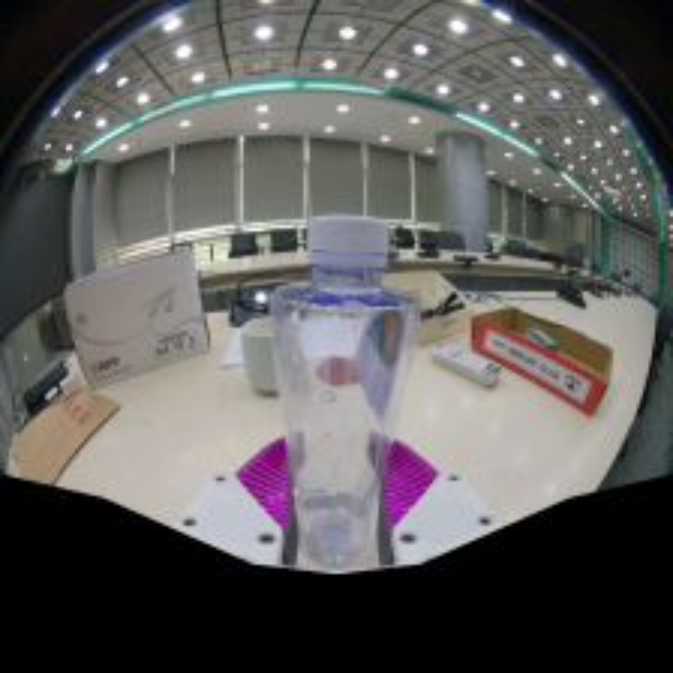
[request] the depth at the white board seen at x=136, y=313?
Options: 833 mm | 185 mm | 1768 mm | 393 mm
[reply] 393 mm
[request] Checking: how far is the light tabletop seen at x=181, y=422 from my camera right now?
Options: 317 mm | 169 mm
[reply] 317 mm
[request] closest to cam between the spot at x=428, y=362 and the small white box seen at x=470, y=371?
Options: the spot at x=428, y=362 | the small white box seen at x=470, y=371
[reply] the small white box seen at x=470, y=371
[request] Is it the spot at x=551, y=256 or the spot at x=181, y=377 that's closer to the camera?
Options: the spot at x=181, y=377 | the spot at x=551, y=256
[reply] the spot at x=181, y=377
[request] At what distance from the camera does the spot at x=124, y=316 appear?
Options: 691 mm | 376 mm
[reply] 376 mm
